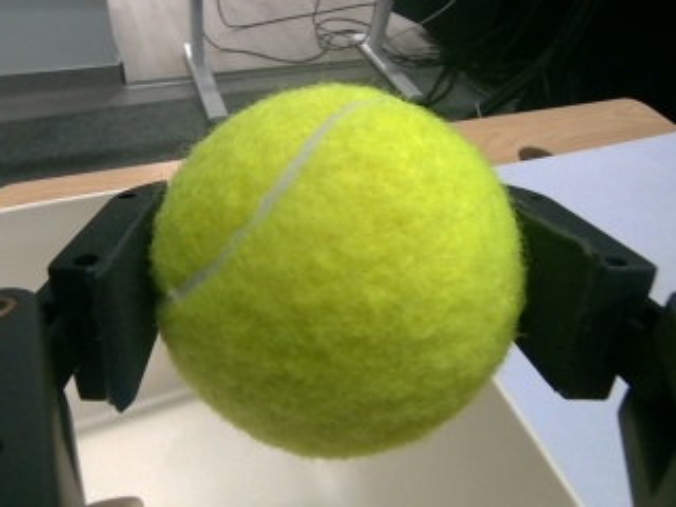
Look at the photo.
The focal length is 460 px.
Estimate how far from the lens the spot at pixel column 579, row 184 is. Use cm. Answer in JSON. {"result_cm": 48.5}
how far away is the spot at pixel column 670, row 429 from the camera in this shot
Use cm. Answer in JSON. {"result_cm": 6.8}
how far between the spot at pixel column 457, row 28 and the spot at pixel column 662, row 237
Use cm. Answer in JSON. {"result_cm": 175.1}
